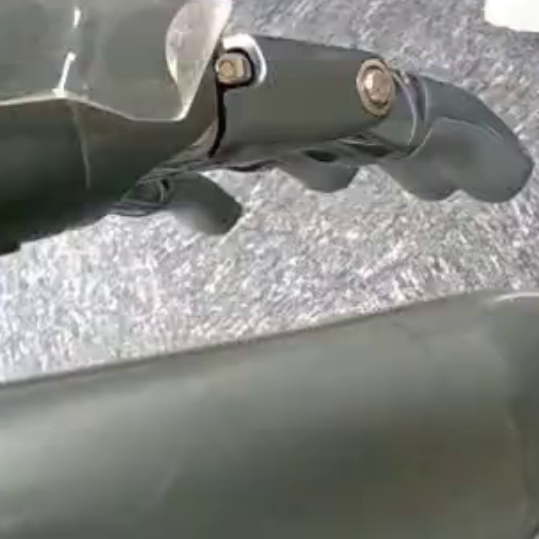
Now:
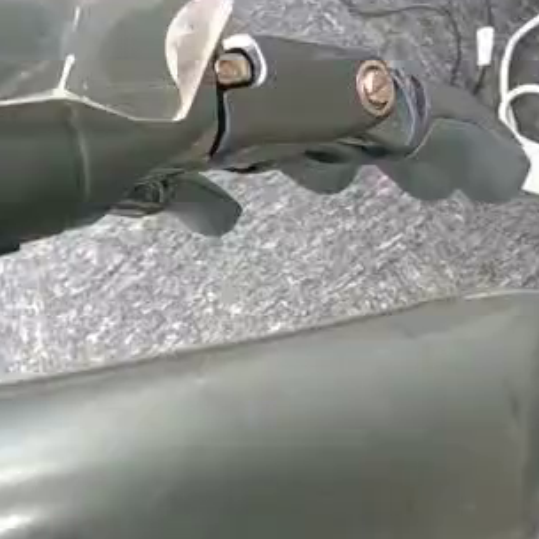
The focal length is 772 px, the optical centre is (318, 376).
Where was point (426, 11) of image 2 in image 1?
out of view
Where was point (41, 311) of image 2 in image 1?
[155, 268]
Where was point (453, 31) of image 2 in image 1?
out of view
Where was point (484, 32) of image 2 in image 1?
out of view
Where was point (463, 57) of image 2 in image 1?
out of view
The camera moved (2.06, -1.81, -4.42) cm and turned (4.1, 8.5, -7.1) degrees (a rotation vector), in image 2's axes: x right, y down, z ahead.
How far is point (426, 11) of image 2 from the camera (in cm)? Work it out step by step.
In image 1: out of view, so can't triangulate
Depth by eye ≈ 80.7 cm
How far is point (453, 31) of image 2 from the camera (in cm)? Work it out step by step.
In image 1: out of view, so can't triangulate
Depth by eye ≈ 78.6 cm
